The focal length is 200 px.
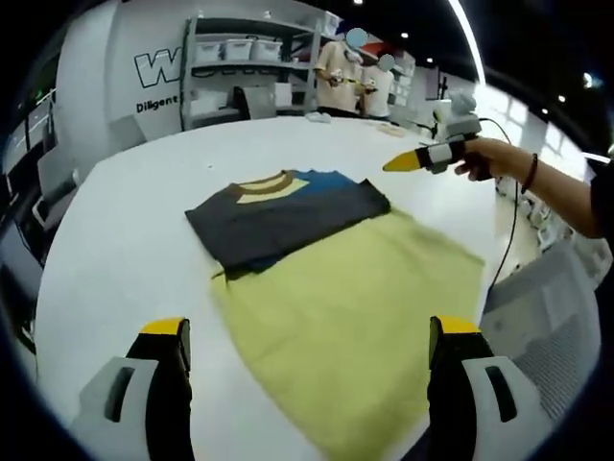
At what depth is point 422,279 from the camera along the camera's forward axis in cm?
24.1

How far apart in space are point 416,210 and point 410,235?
0.338ft

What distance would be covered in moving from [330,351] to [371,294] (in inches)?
3.30

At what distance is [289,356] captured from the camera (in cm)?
15.6

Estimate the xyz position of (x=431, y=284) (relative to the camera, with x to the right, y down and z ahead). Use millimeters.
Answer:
(161, 73, 234)

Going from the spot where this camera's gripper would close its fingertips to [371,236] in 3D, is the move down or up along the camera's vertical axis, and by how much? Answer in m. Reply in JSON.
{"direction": "up", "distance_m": 0.041}

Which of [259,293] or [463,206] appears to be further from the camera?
[463,206]

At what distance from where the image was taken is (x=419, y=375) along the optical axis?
0.465 ft

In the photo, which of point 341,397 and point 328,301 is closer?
point 341,397

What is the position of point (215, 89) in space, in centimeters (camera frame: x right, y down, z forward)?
(-120.9, -176.7, 189.4)

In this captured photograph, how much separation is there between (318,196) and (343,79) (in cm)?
171.7

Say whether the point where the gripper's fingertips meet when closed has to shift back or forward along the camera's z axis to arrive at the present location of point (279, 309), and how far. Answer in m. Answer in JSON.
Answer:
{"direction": "forward", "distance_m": 0.068}

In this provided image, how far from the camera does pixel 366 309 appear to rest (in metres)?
0.20

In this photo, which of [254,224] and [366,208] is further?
[366,208]

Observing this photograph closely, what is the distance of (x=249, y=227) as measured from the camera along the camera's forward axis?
275 millimetres

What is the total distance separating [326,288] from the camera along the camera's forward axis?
8.64 inches

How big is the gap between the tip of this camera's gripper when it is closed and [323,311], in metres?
0.08

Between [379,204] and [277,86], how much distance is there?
2.42m

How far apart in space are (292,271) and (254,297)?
55 mm

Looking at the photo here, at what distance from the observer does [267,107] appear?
172.8 centimetres

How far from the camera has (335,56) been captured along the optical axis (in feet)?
4.27

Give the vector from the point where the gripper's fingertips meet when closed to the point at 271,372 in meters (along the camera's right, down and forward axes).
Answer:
(-0.032, 0.071, 0.018)

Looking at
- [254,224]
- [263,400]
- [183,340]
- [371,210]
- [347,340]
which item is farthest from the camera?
[371,210]

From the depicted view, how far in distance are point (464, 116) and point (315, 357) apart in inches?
13.94

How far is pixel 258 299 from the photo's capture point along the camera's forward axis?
0.20m

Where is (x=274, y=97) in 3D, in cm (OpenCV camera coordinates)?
(-44.7, -161.6, 206.7)

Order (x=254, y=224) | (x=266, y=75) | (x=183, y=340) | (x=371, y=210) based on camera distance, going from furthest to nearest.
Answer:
(x=266, y=75), (x=371, y=210), (x=254, y=224), (x=183, y=340)
